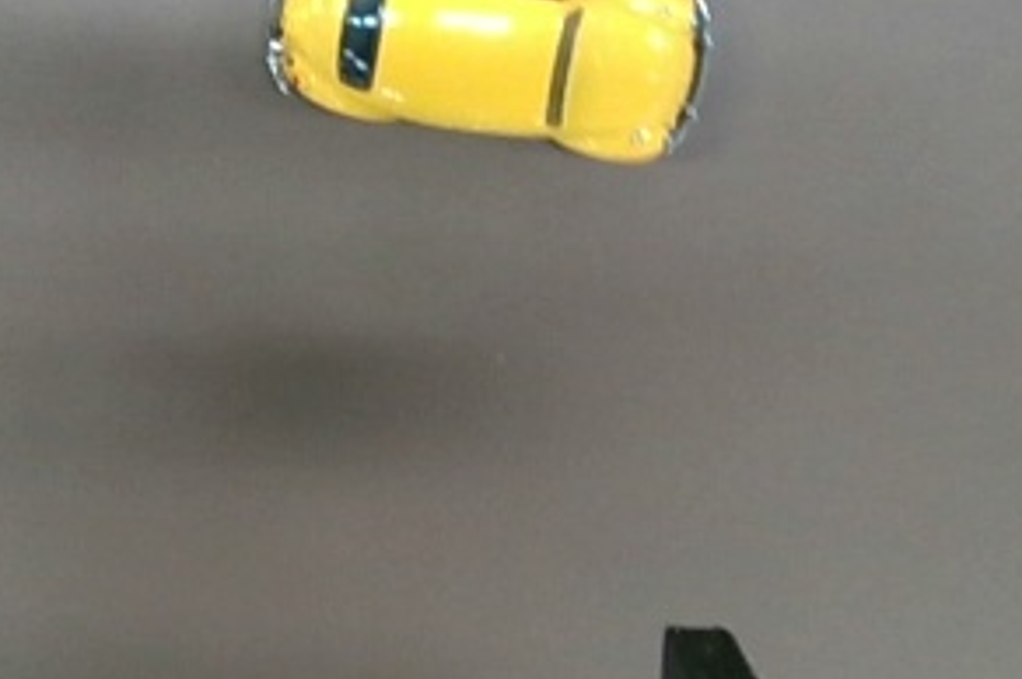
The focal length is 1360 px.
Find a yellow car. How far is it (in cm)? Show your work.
Pixel: (390, 26)
Endpoints: (271, 15), (701, 76)
Apparent span = sqrt((701 - 271)**2 + (76 - 15)**2) = 434 px
True span ~ 10.9 cm
Depth = focal length * true span / apparent span = 1360 * 10.9 / 434 = 34.2 cm
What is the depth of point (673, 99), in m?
0.341
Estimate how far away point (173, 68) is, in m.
0.358
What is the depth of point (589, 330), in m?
0.375
